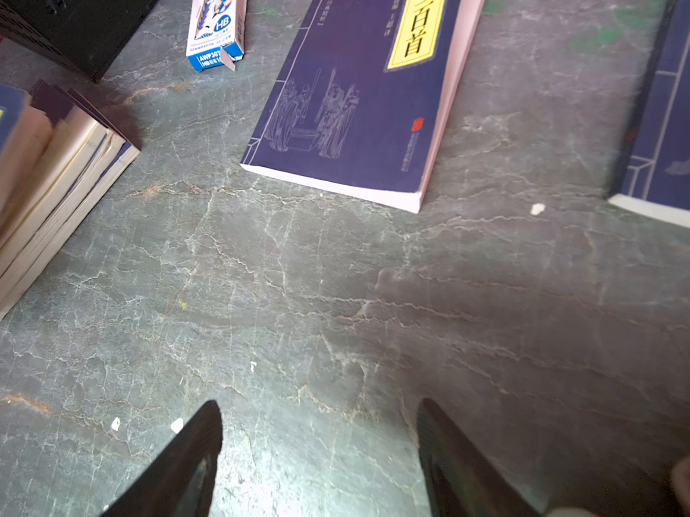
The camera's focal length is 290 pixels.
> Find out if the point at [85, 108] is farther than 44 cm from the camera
no
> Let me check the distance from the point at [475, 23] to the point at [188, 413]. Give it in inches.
It's about 11.8 in.
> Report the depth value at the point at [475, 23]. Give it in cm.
Around 19.9 cm.
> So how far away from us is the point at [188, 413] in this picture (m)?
0.174 m or so.
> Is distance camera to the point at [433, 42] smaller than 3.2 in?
no
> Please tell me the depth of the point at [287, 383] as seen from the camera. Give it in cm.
16.8 cm or so.
